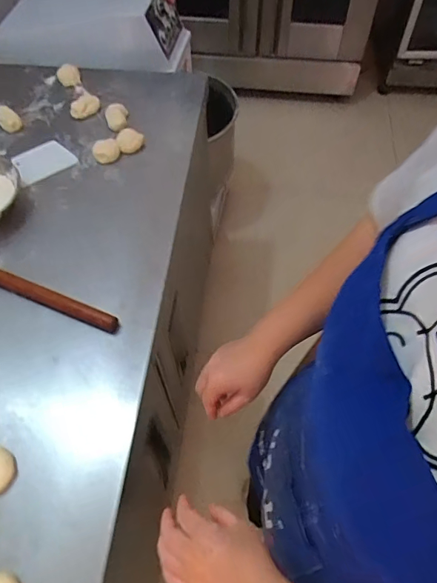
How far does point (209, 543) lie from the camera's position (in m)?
0.454

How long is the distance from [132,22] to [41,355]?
2.957 ft

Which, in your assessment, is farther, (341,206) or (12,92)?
(341,206)

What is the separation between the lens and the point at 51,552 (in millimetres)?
565

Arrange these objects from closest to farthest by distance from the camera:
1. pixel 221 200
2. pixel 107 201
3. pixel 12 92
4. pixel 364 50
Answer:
1. pixel 107 201
2. pixel 12 92
3. pixel 221 200
4. pixel 364 50

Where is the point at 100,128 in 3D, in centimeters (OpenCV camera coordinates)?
(-27.0, -37.1, 101.6)

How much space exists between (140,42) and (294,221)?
117.5 centimetres

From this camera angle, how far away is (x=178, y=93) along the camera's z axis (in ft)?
3.494

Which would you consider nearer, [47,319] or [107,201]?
[47,319]

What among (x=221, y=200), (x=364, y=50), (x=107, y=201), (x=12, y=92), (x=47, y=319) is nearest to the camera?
(x=47, y=319)

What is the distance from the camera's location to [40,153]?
3.194 ft

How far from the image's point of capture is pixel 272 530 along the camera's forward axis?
49.2cm

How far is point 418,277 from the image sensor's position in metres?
0.271

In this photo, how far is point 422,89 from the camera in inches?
87.75

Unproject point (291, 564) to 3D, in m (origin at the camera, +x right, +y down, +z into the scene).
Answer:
(0.078, 0.292, 0.457)

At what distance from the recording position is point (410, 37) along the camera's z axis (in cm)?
211.5

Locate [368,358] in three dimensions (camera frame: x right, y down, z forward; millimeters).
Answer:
(93, 42, 271)

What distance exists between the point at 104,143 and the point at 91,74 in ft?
0.930

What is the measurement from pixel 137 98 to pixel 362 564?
1.037 metres

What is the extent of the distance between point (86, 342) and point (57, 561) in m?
0.318

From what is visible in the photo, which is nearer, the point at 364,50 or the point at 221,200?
the point at 221,200

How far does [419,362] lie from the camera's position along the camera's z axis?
24.5cm

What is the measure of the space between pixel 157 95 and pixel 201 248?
863 millimetres
